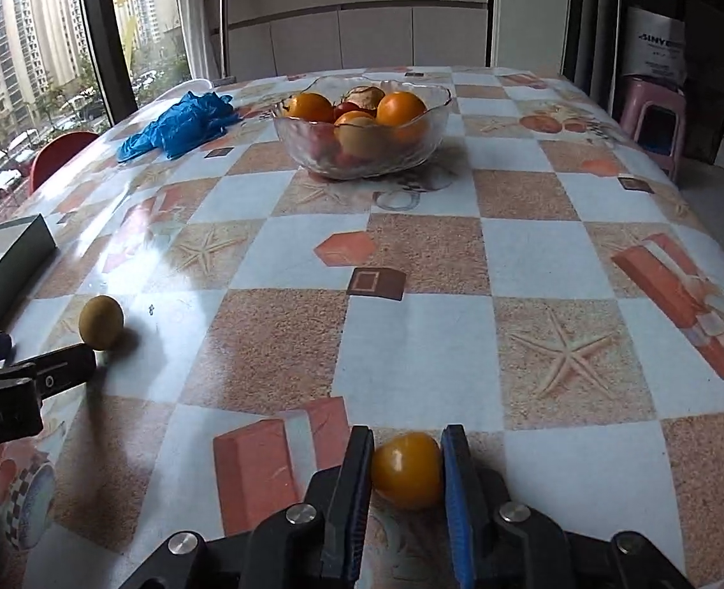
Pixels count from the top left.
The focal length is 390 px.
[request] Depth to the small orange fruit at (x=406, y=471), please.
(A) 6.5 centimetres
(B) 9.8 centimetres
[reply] B
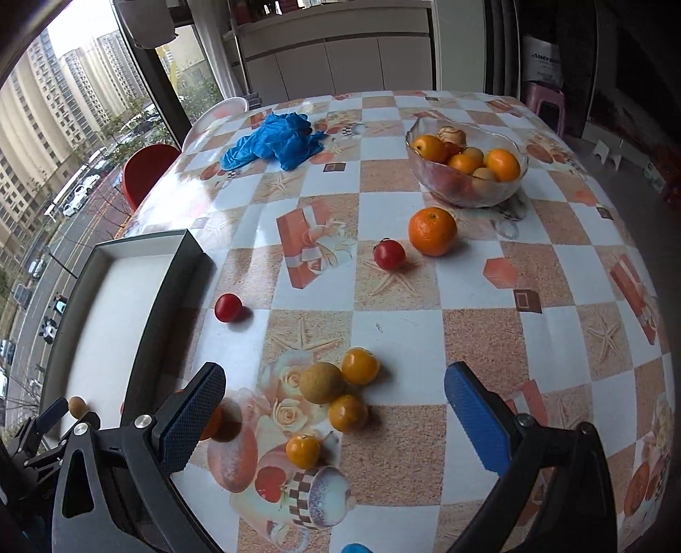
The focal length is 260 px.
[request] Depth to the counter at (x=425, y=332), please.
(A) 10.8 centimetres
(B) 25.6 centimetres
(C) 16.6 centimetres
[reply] C
